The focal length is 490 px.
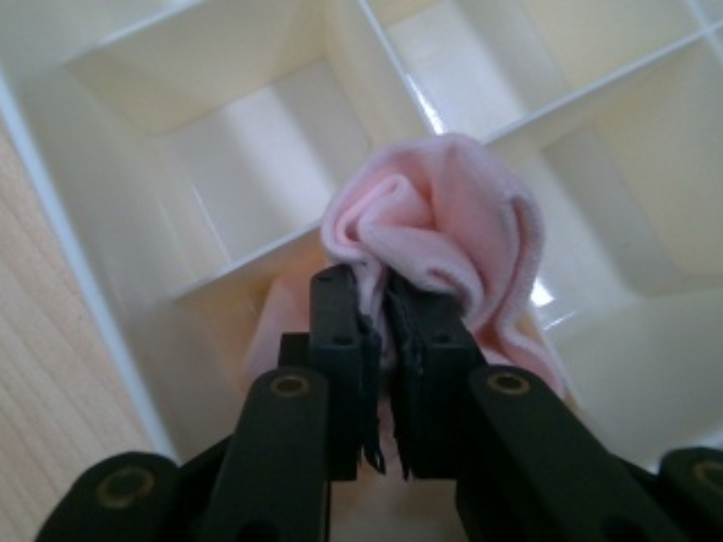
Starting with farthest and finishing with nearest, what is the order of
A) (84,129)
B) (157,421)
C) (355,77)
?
(355,77), (84,129), (157,421)

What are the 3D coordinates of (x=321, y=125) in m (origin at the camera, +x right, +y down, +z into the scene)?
(-0.012, -0.045, 0.151)

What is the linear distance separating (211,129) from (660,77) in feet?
0.397

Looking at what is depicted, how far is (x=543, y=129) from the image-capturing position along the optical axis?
0.126m

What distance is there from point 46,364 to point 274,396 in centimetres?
11.4

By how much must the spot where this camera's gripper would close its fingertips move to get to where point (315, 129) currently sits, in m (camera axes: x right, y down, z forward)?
(-0.016, -0.050, 0.038)

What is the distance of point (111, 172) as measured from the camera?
0.106 meters

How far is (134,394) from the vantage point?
0.222ft

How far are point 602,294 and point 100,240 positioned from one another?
0.444ft

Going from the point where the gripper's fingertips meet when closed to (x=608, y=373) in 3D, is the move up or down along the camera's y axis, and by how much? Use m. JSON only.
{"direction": "down", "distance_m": 0.024}

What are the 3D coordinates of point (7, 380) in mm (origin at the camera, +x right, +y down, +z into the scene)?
(-107, 33, 141)

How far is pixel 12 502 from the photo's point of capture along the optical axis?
137 mm

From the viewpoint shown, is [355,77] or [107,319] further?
[355,77]

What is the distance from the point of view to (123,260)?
3.35 inches

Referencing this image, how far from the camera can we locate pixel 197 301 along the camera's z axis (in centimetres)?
11.3

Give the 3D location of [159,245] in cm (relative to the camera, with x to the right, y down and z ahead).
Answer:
(-5.0, -0.6, 11.7)

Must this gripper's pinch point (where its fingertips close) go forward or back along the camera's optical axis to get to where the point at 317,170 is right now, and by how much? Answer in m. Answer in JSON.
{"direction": "forward", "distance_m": 0.037}

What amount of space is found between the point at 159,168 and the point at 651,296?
15.1 cm

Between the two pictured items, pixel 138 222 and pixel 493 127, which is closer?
pixel 138 222

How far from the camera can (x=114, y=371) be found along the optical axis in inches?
5.61

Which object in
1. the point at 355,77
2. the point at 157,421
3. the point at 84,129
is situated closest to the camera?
the point at 157,421

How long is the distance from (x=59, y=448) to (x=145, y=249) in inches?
3.15

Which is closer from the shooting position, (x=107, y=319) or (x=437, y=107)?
(x=107, y=319)

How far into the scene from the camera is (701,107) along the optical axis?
0.385ft

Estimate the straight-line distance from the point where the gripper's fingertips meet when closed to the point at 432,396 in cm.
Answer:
4.2

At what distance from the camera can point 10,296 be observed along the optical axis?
0.143 m

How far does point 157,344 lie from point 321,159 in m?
0.085
